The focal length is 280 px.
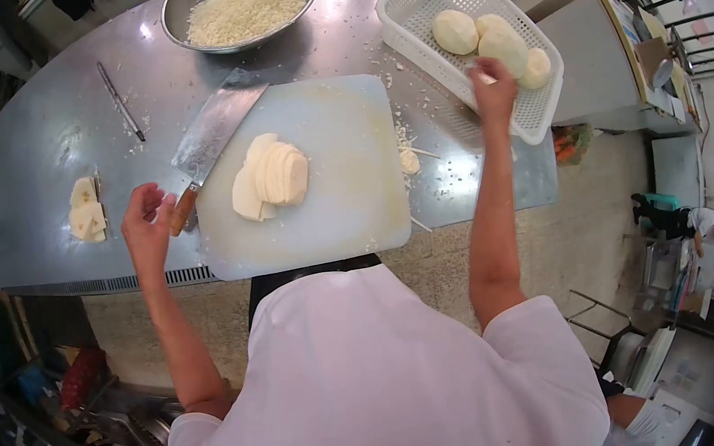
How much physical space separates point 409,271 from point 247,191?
129.4 cm

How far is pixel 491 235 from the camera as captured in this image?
0.357 m

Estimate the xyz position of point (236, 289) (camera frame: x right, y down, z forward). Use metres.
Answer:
(-0.681, 0.377, 1.423)

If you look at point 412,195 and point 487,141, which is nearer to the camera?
point 487,141

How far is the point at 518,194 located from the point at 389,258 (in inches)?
37.25

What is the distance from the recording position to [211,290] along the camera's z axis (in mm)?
1349

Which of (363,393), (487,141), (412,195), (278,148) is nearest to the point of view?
(363,393)

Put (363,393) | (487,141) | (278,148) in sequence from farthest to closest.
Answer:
(278,148), (487,141), (363,393)

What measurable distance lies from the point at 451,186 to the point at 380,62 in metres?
0.309

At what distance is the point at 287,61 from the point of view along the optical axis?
475 millimetres

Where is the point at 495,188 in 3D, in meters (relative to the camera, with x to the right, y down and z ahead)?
(0.197, -0.049, 0.356)

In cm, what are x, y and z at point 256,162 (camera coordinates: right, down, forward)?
(-16.8, -10.0, 42.9)

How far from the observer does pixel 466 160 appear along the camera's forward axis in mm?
569

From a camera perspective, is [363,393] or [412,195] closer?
[363,393]

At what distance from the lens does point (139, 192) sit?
28.9cm

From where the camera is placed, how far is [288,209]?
47.5 cm

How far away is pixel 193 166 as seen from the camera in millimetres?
427

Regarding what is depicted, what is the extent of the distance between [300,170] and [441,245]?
1305 millimetres

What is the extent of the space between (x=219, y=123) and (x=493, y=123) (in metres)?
0.453

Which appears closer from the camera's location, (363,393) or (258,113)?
(363,393)

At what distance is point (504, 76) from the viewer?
1.053ft

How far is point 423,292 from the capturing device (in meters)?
1.625

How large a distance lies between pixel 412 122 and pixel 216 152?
38.8 centimetres
